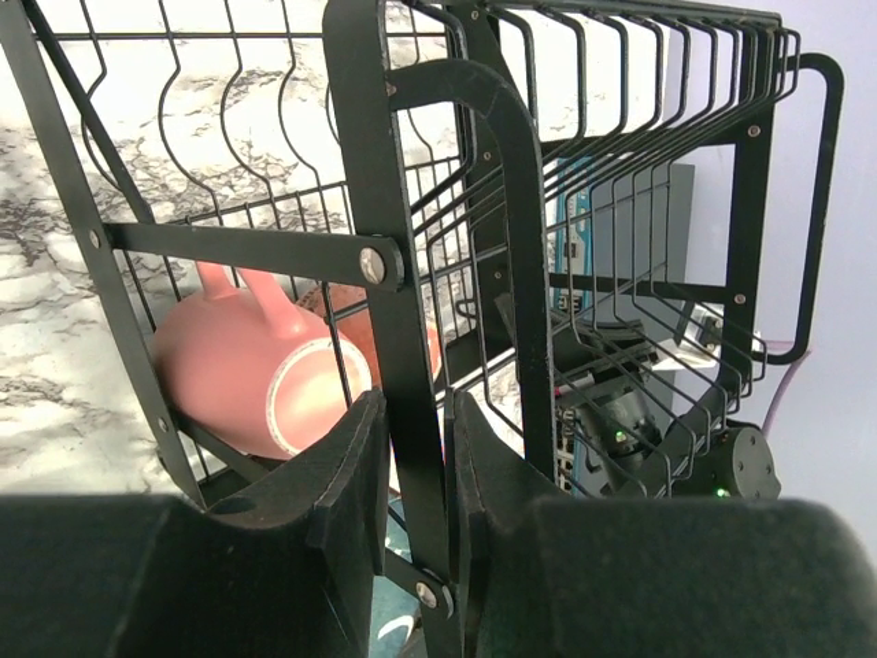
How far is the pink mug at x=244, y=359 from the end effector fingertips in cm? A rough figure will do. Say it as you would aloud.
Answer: Thirteen centimetres
